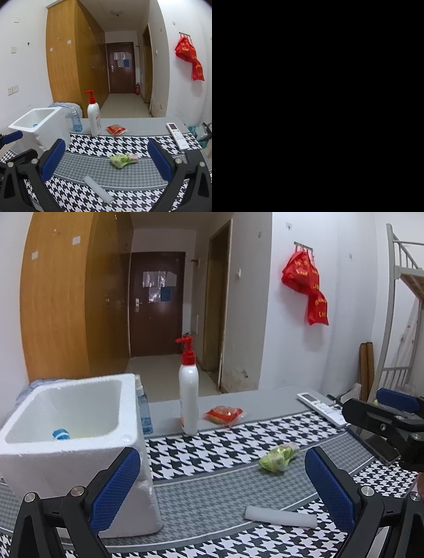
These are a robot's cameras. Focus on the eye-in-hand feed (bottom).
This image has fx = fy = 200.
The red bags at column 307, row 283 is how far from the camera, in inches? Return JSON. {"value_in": 47.1}
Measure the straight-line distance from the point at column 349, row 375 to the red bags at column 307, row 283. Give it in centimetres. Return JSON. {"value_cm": 128.0}
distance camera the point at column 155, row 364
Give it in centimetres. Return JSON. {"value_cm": 329.3}
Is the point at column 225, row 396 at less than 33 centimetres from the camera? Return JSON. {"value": false}
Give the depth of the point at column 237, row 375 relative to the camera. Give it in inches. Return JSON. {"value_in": 75.8}
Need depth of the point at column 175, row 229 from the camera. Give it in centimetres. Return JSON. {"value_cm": 294.6}
